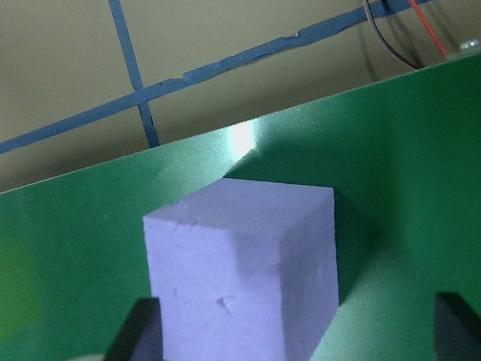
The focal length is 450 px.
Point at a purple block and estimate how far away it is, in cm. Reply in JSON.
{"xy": [241, 254], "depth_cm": 16.4}
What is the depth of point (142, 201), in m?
0.256
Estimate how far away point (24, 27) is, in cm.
37.1
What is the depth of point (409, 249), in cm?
19.0
